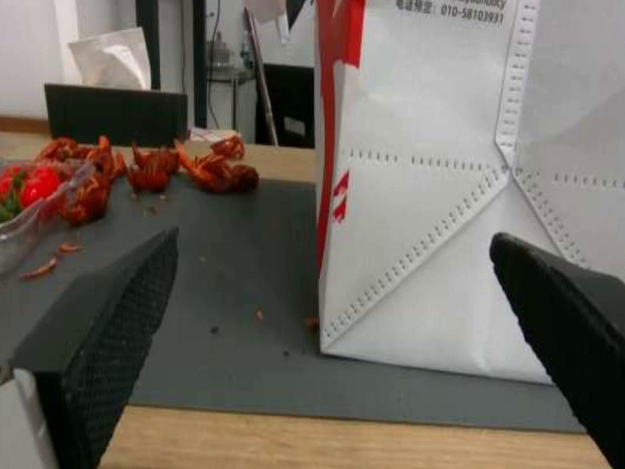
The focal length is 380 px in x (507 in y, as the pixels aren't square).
**Question:** Would the takeout bag at 432,176 be more than 0.45 metres from the camera in this shot?
[a] No
[b] Yes
**Answer:** a

**Question:** Roughly how far is pixel 264,348 from the takeout bag at 432,176 in the actual scene?
[a] 0.13 metres
[b] 0.02 metres
[c] 0.03 metres
[d] 0.06 metres
**Answer:** a

**Question:** Compute the norm of the vector from pixel 564,45 to pixel 477,201.
[a] 0.07 metres
[b] 0.02 metres
[c] 0.04 metres
**Answer:** a

**Question:** Say the depth of pixel 564,45.
[a] 0.19 metres
[b] 0.41 metres
[c] 0.28 metres
**Answer:** a

**Question:** Estimate how far from the lens pixel 264,348 is.
[a] 0.24 metres
[b] 0.58 metres
[c] 0.38 metres
**Answer:** a

**Question:** What depth does the camera see pixel 477,201 at?
[a] 0.21 metres
[b] 0.11 metres
**Answer:** a

**Question:** Check if pixel 424,288 is closer to camera than pixel 223,245.
[a] Yes
[b] No
**Answer:** a

